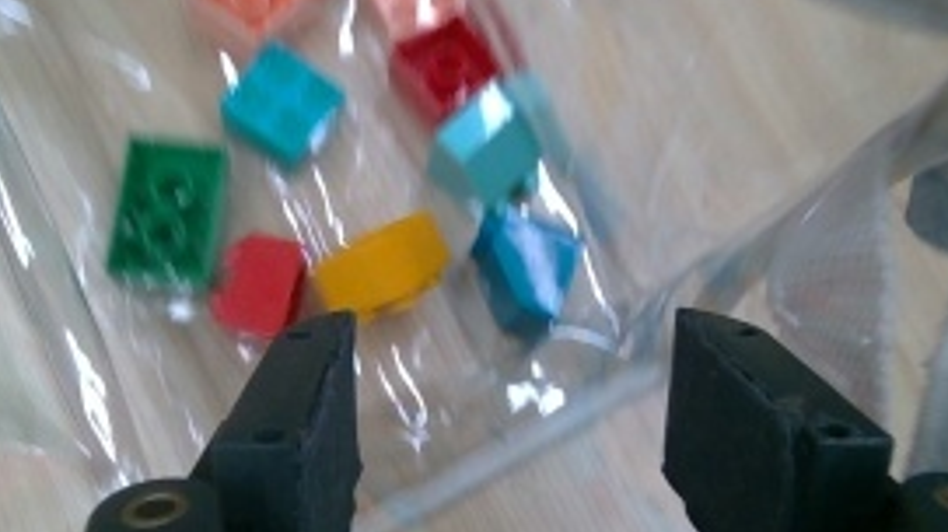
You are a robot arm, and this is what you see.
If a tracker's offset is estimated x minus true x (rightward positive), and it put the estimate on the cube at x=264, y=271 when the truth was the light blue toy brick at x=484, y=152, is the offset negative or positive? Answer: Negative
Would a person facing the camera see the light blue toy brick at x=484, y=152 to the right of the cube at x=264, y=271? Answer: No
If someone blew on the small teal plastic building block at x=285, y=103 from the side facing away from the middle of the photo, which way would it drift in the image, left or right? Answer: Right
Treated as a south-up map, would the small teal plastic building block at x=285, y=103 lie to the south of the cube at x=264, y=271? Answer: Yes
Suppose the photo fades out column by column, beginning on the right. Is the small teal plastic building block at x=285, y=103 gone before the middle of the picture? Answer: No
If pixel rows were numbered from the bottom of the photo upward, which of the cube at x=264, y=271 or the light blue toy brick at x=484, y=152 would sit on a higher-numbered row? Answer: The light blue toy brick
